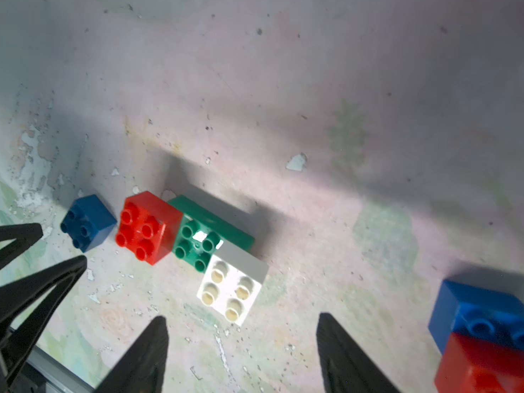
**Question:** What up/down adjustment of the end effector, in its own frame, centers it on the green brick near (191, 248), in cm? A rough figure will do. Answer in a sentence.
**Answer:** The TCP, moving up or down in the gripper frame to center on the green brick near (191, 248), needs to go 2 centimetres down.

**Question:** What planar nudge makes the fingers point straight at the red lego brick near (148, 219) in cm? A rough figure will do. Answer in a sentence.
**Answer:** The end effector points straight at the red lego brick near (148, 219) after shifting 5 centimetres to the left and 1 centimetre up.

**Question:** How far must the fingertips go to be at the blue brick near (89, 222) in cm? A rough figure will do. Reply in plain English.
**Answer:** Straight-line range from the fingertips to the blue brick near (89, 222): 16 centimetres.

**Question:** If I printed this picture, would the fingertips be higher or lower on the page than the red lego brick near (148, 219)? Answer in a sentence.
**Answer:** In the picture, the fingertips appear lower than the red lego brick near (148, 219).

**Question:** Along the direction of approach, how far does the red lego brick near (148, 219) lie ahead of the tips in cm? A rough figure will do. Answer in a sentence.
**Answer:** Looking down the gripper's axis, the fingertips are behind the red lego brick near (148, 219) by 6 centimetres.

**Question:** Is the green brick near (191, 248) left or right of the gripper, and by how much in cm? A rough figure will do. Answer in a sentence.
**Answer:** I need to move sideways to line up with the green brick near (191, 248), and the move is 3 centimetres to the left.

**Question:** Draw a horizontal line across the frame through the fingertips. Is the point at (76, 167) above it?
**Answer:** Yes.

